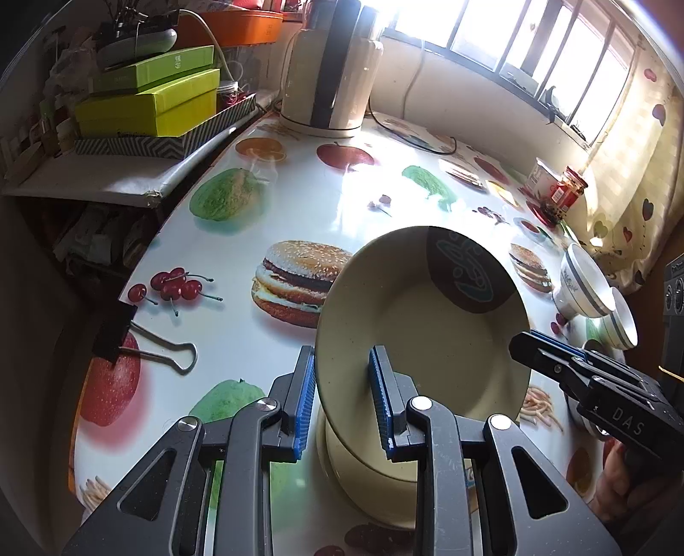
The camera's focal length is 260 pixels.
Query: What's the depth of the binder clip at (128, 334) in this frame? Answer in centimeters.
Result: Its depth is about 14.9 cm.
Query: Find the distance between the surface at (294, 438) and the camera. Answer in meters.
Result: That's 0.069 m.
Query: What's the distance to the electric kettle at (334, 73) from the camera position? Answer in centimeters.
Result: 23.6 cm or so.
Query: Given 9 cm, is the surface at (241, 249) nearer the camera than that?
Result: No
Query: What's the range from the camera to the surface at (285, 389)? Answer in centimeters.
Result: About 8.8 cm from the camera.
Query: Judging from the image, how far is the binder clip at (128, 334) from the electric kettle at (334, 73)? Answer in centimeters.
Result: I get 33.8 cm.
